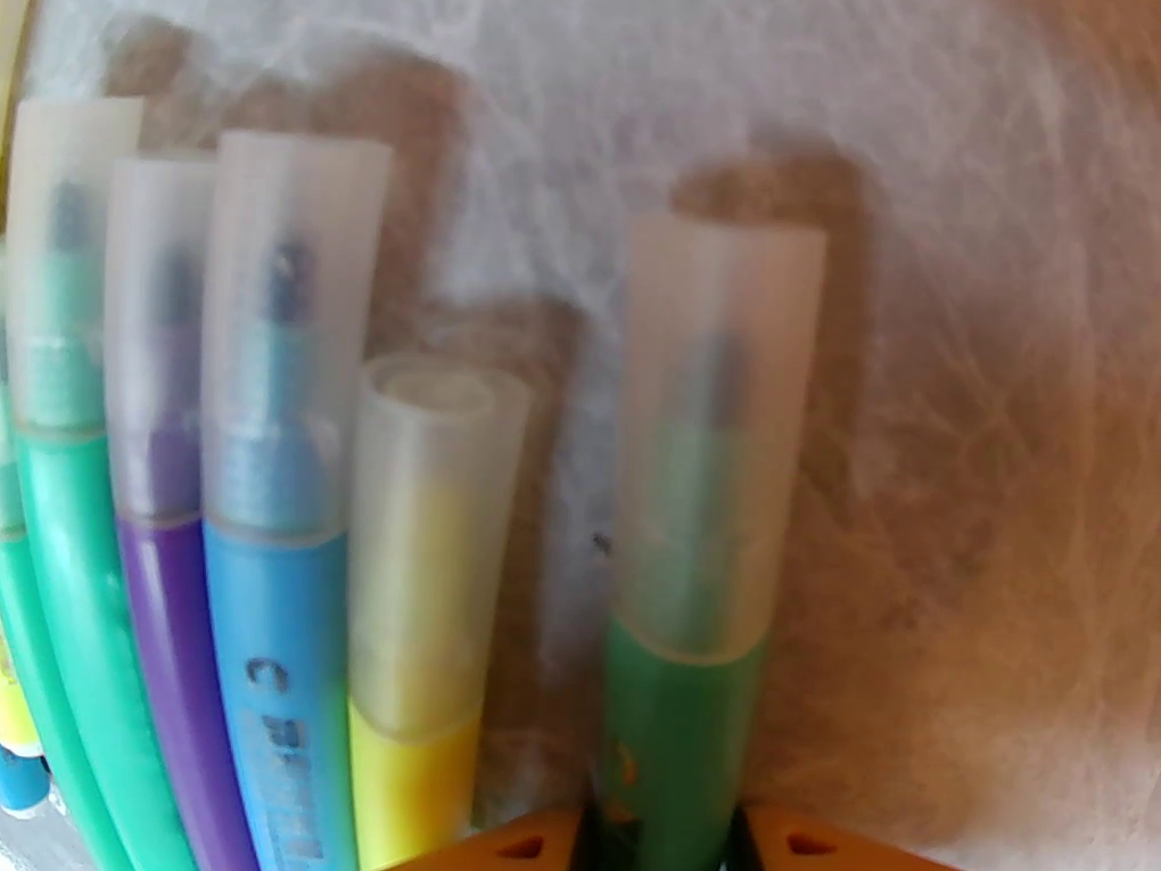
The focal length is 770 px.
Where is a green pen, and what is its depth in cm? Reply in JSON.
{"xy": [722, 301], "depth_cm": 5.3}
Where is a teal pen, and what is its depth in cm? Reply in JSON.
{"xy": [70, 142], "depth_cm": 5.7}
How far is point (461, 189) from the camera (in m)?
0.06
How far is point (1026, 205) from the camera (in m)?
0.06
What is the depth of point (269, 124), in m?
0.06
